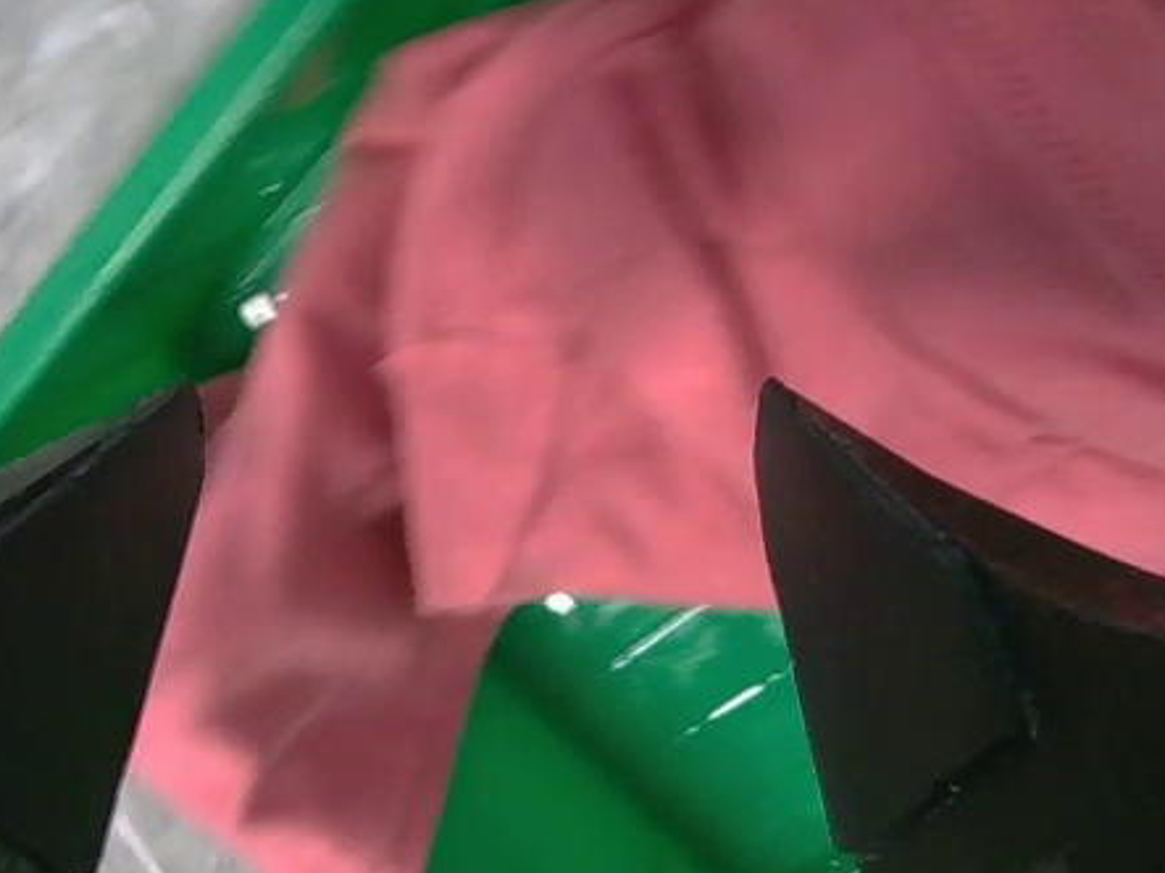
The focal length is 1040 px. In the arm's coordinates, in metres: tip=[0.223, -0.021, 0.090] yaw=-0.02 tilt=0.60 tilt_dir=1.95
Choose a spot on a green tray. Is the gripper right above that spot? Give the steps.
Green tray: at (632, 777)
Where the gripper would land: (539, 318)
Gap right in the image ≈ 0.016 m
Gap up in the image ≈ -0.136 m
Image right, in the arm's axes = (cos(yaw), sin(yaw)) = (cos(-0.02), sin(-0.02)) = (1.000, -0.020)
Image up, in the arm's axes = (-sin(yaw), cos(yaw)) = (0.020, 1.000)
Move = gap right * image right + gap up * image up = 0.016 * (1.000, -0.020) + (-0.136) * (0.020, 1.000) = (0.013, -0.136) m
Target = tip + move = (0.223, -0.021) + (0.013, -0.136) = (0.236, -0.157) m
Distance to move = sqrt(0.013^2 + (-0.136)^2) = 0.137 m
Lined up (within 0.02 m)? 0.137 >= 0.02, so no
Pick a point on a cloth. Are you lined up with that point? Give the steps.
Cloth: at (948, 143)
Where the gripper would land: (539, 318)
Gap right in the image ≈ 0.062 m
Gap up in the image ≈ 0.037 m
Image right, in the arm's axes = (cos(yaw), sin(yaw)) = (cos(-0.02), sin(-0.02)) = (1.000, -0.020)
Image up, in the arm's axes = (-sin(yaw), cos(yaw)) = (0.020, 1.000)
Move = gap right * image right + gap up * image up = 0.062 * (1.000, -0.020) + 0.037 * (0.020, 1.000) = (0.063, 0.036) m
Target = tip + move = (0.223, -0.021) + (0.063, 0.036) = (0.286, 0.015) m
Distance to move = sqrt(0.063^2 + 0.036^2) = 0.073 m
Lined up (within 0.02 m)? 0.073 >= 0.02, so no
